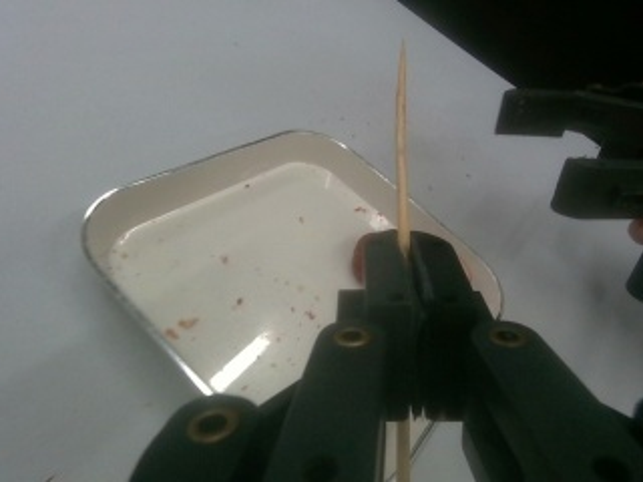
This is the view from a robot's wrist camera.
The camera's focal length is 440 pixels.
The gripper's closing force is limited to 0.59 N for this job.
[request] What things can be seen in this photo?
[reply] There is a pale tray with reddish crumbs, a thin wooden skewer, a partly hidden reddish object, and black gripper parts on a light surface.
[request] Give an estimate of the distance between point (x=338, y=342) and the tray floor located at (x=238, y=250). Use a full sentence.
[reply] The 3D distance between point (x=338, y=342) and the tray floor located at (x=238, y=250) comes to 0.138 m.
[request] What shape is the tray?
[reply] The tray is a rectangle with rounded corners.
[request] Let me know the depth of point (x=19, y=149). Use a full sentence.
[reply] The distance between the lens and point (x=19, y=149) is 0.203 m.
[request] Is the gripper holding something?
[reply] Yes, it is.
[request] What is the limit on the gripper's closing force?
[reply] The closing force is limited to 0.59 N.
